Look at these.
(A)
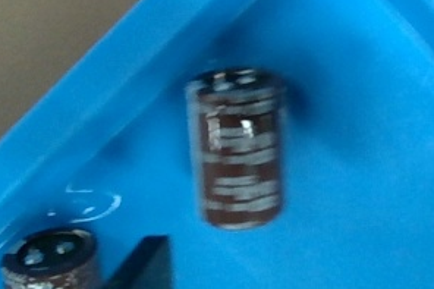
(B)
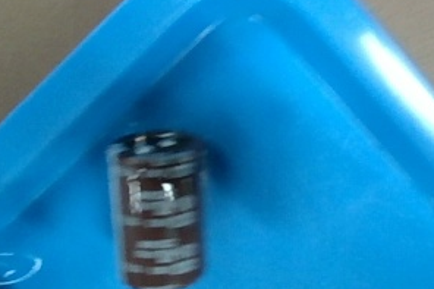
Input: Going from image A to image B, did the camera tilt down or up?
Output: Up.
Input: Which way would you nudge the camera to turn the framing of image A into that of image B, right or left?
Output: Right.
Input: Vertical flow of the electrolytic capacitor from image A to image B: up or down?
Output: Down.
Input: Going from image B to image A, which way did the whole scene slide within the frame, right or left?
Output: Right.
